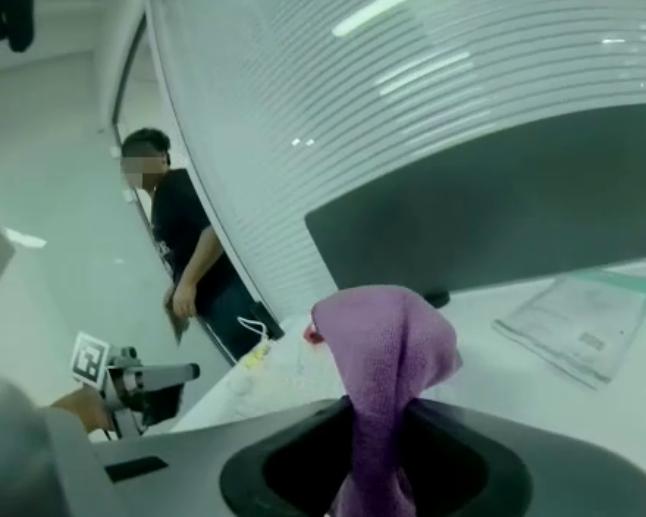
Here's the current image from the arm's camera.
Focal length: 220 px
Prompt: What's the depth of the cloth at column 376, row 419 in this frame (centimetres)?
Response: 8.0 cm

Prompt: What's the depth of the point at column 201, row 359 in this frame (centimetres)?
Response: 137.4 cm

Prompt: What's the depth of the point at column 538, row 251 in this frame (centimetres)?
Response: 24.5 cm

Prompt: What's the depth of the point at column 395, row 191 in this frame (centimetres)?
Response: 35.3 cm

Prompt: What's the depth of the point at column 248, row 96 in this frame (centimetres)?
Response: 52.6 cm

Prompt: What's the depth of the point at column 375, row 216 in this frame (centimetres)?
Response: 39.2 cm

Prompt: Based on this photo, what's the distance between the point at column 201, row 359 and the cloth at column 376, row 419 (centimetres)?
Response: 166.1 cm

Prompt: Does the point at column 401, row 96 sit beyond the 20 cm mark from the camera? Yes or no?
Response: Yes

